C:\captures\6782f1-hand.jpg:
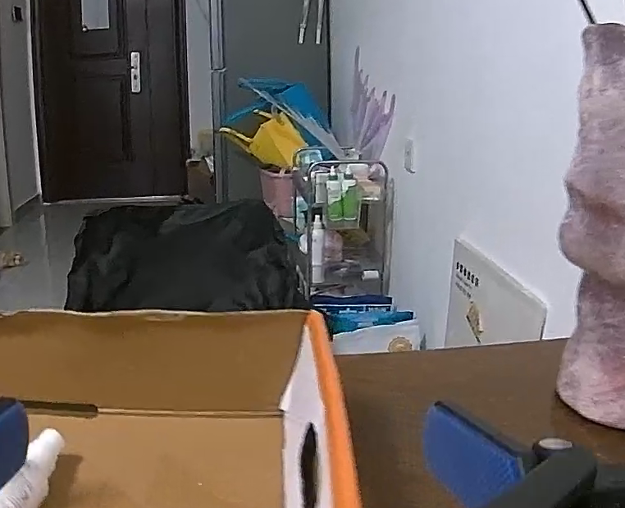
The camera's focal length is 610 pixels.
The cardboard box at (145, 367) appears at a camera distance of 35.1 centimetres.
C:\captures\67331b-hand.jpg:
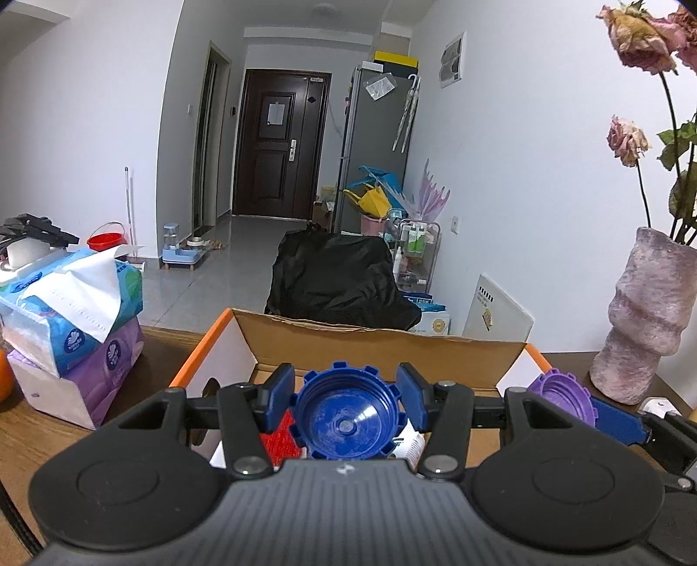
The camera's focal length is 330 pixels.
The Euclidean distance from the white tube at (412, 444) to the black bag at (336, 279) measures 113.6 centimetres.
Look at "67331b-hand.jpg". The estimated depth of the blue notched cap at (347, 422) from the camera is 13.9 centimetres.
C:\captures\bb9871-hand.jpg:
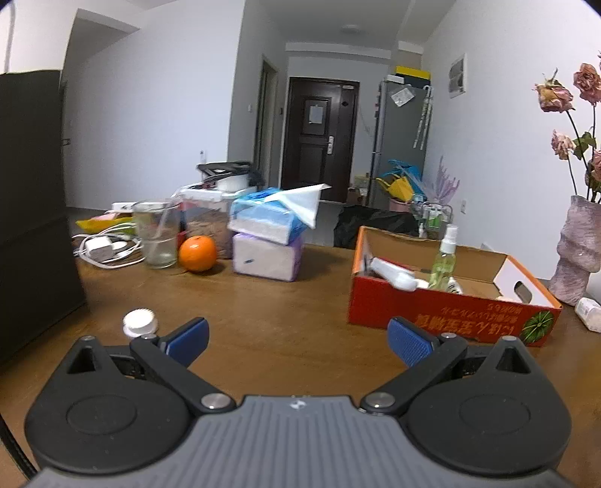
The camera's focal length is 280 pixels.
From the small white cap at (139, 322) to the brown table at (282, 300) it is 19.7 centimetres.
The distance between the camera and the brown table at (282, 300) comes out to 39.4 centimetres.
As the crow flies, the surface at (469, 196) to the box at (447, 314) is 165.1 centimetres.
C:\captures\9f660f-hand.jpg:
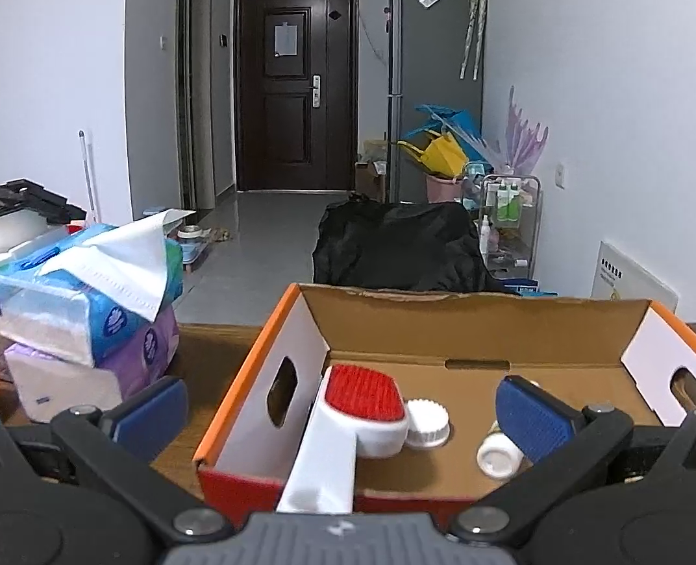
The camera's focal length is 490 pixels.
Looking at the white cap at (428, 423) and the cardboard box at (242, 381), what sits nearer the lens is the cardboard box.
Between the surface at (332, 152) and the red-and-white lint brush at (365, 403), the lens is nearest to the red-and-white lint brush at (365, 403).
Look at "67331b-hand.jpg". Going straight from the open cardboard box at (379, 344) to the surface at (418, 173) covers 224.6 centimetres.
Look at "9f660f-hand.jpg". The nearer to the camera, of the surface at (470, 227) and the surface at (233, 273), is the surface at (470, 227).
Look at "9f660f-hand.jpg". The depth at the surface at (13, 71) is 212.3 centimetres.
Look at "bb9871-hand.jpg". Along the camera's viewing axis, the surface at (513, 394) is 5.0 centimetres out.
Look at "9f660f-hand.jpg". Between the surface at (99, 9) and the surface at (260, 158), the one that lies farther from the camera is the surface at (260, 158).
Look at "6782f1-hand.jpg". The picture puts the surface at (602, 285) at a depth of 35.0 centimetres.
